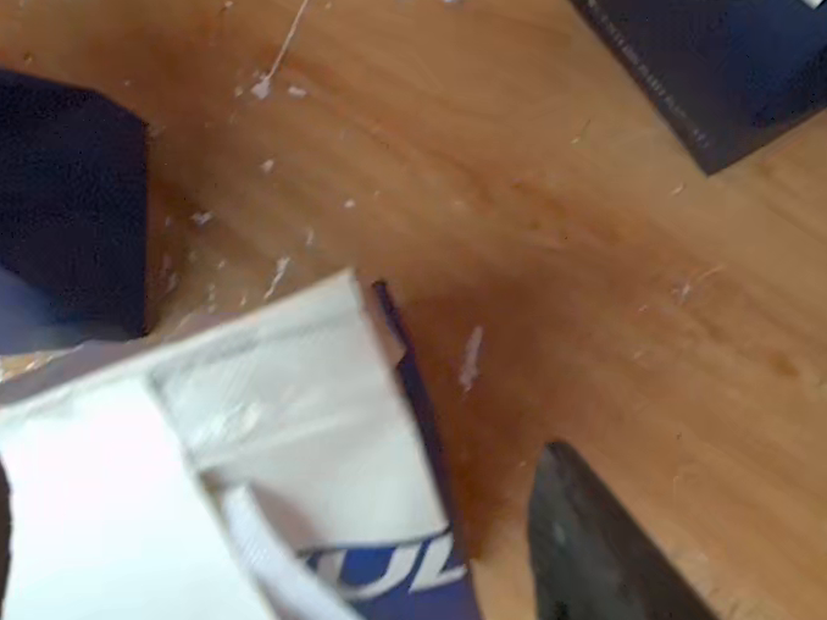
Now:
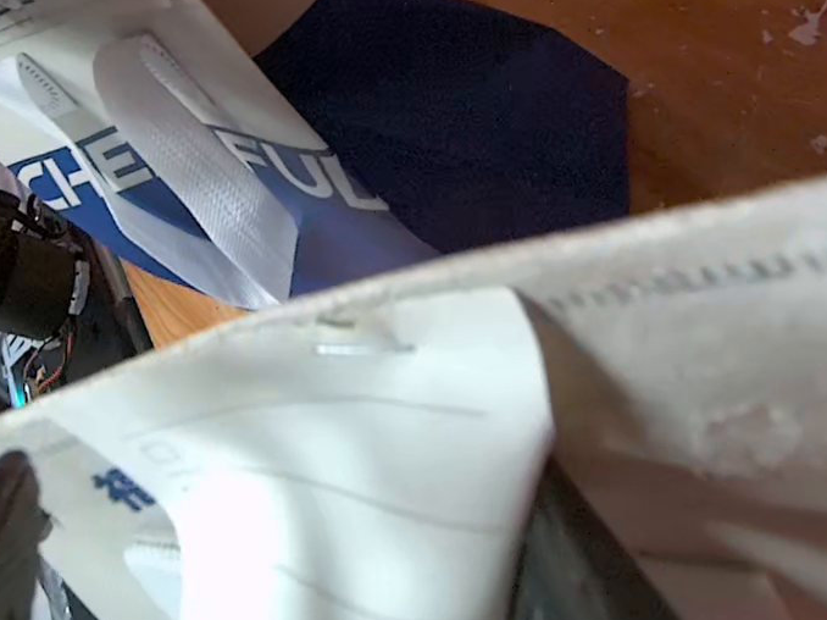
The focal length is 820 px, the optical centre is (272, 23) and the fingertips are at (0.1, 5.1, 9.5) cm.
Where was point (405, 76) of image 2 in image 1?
out of view
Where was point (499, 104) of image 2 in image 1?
[64, 158]
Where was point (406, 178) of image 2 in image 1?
out of view
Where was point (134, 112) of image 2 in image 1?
out of view
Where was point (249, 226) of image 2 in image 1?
out of view
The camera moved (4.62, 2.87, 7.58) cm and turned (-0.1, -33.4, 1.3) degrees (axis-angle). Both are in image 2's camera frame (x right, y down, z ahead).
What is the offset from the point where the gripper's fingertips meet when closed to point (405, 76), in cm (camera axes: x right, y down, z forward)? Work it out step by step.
Same point in image 1: out of view, so can't triangulate
Depth ≈ 28.8 cm
Right of the camera ≈ 4.7 cm
Down from the camera ≈ 1.7 cm
Offset = (right, down, depth) − fingertips = (4.7, 1.7, 28.8) − (0.1, 5.1, 9.5) = (4.6, -3.4, 19.3) cm
Between the fingers? no
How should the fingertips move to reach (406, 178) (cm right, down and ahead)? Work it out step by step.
Same point in image 1: out of view, so can't triangulate
Depth ≈ 28.9 cm
Right of the camera ≈ 4.7 cm
Down from the camera ≈ 5.1 cm
Offset = (right, down, depth) − fingertips = (4.7, 5.1, 28.9) − (0.1, 5.1, 9.5) = (4.6, 0.0, 19.4) cm
Between the fingers? no
